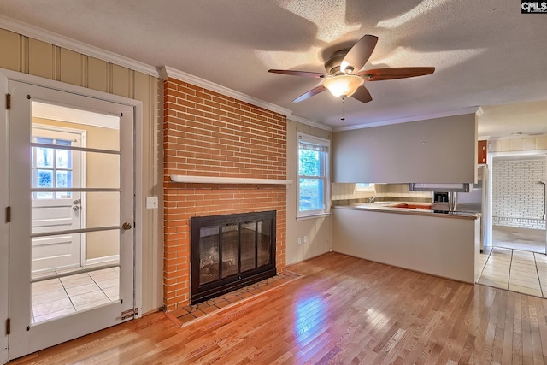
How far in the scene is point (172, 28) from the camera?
1845 millimetres

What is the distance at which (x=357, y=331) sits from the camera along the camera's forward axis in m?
2.33

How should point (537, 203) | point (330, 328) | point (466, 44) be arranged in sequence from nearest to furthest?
point (466, 44) → point (330, 328) → point (537, 203)

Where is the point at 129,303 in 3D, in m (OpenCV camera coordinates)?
(-1.36, 1.15, 2.42)

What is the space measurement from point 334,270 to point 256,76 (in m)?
2.99

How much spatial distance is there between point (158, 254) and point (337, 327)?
1886mm

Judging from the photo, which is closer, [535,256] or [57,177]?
[57,177]

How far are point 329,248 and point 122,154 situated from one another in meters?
3.90

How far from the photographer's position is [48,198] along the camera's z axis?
2.04 meters

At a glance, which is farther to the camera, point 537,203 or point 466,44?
point 537,203

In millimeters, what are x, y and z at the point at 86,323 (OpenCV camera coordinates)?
(-1596, 1205, 2186)

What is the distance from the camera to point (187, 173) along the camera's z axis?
2.72 metres

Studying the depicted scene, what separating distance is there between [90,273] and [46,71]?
5.52 ft

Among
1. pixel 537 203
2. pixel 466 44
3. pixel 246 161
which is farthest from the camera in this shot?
pixel 537 203

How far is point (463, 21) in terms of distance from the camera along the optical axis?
5.52 feet

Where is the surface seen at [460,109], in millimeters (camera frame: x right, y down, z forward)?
(2607, -1014, 3570)

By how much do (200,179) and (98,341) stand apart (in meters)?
1.61

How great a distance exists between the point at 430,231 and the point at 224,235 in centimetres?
305

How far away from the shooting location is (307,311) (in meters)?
2.68

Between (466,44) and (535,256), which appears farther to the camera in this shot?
(535,256)

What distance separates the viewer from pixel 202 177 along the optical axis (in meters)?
2.71

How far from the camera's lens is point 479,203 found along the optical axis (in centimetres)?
518

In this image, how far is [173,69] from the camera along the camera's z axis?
2.54 meters
